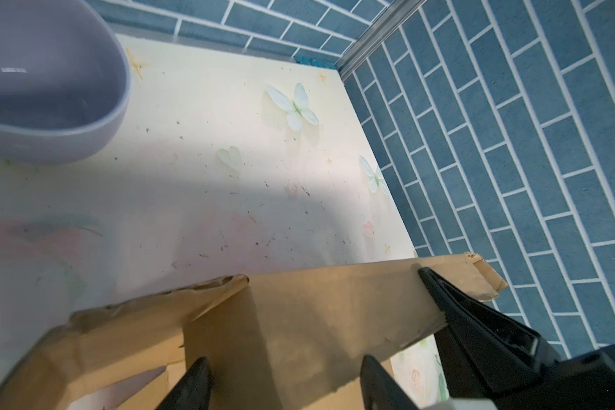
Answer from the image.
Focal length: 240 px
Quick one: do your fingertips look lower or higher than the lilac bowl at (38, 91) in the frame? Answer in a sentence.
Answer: The fingertips are lower in the frame.
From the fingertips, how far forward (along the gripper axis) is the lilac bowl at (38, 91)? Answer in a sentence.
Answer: For the fingertips to be even with the lilac bowl at (38, 91), the arm must advance 6.5 in.
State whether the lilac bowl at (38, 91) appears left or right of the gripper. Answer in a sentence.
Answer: The lilac bowl at (38, 91) is positioned to the gripper's left.
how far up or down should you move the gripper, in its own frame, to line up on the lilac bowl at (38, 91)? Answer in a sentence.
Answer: The up/down offset of the lilac bowl at (38, 91) from the tool axis, in gripper coordinates, is 3.8 in up.
